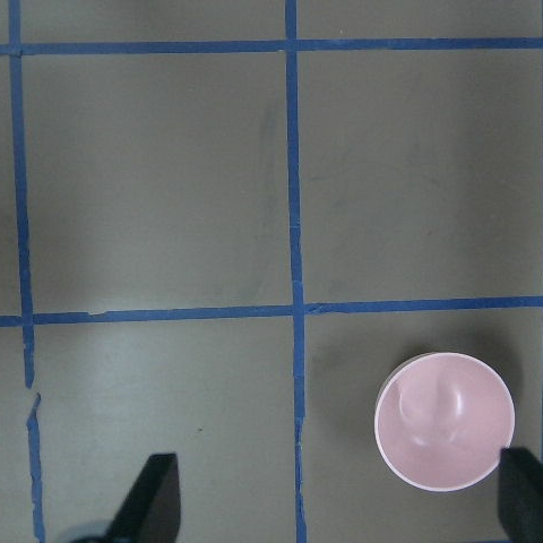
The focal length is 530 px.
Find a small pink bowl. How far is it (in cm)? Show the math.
Position in the image: (446, 412)
Edges: (375, 421), (514, 421)
Span in the image = 514 - 375 = 139 px
Real span ≈ 11.7 cm
Distance from the camera = focal length * real span / span in the image = 530 * 11.7 / 139 = 44.6 cm
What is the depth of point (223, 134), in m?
0.466
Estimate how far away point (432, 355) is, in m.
0.438
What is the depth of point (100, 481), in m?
0.484
